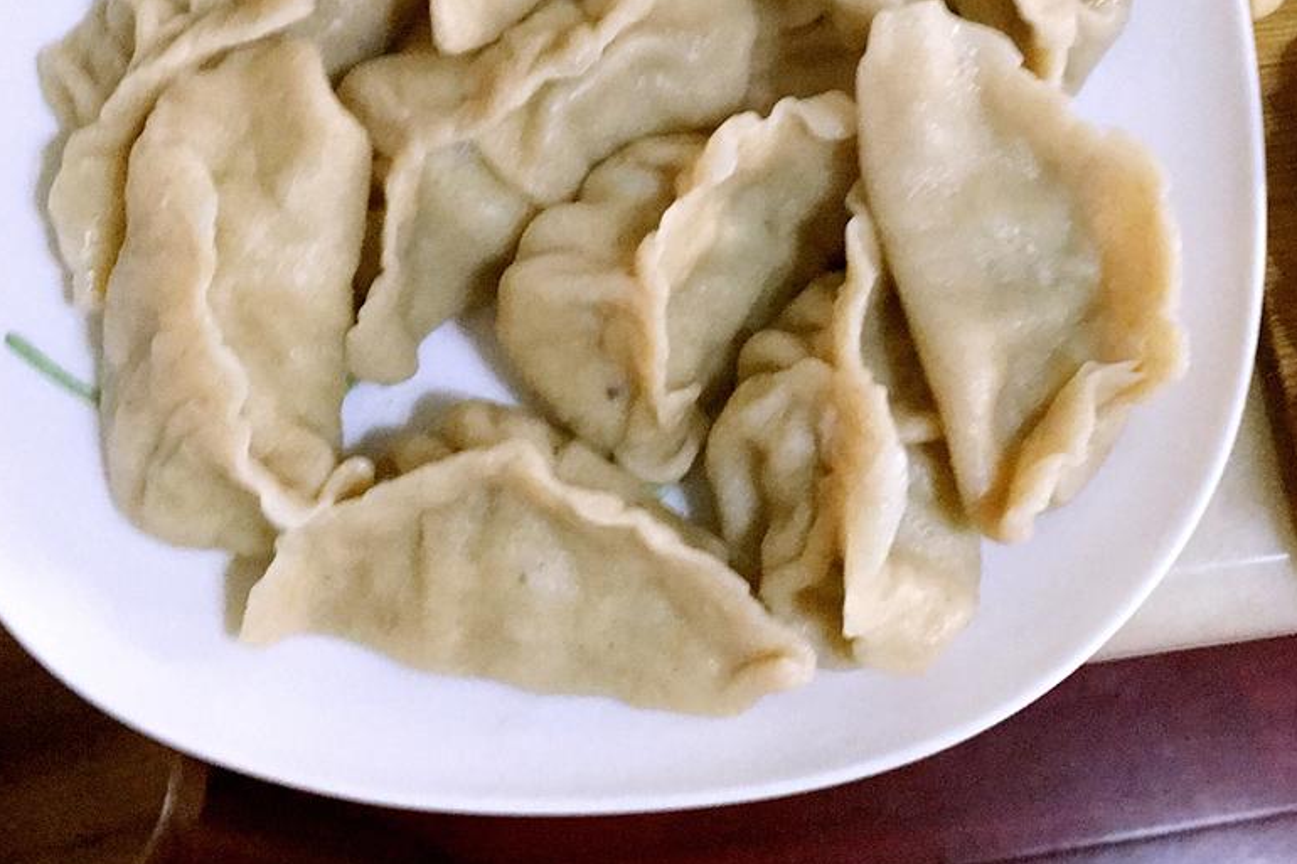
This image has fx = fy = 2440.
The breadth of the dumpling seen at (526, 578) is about 42 mm.
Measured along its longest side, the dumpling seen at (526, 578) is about 88 mm.
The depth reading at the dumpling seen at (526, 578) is 408 mm.
